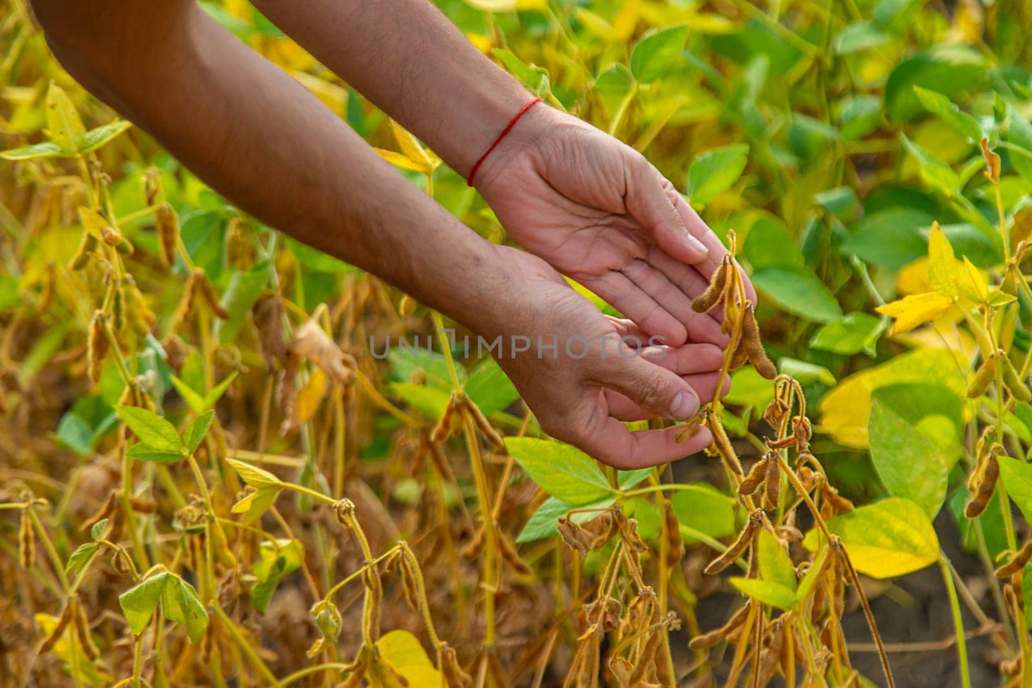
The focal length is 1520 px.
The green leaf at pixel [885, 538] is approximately 4.2cm in width.
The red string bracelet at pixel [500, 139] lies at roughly 93.3cm from the camera.
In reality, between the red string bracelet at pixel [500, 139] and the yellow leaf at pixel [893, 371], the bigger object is the yellow leaf.
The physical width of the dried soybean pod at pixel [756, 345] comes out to 0.8cm.
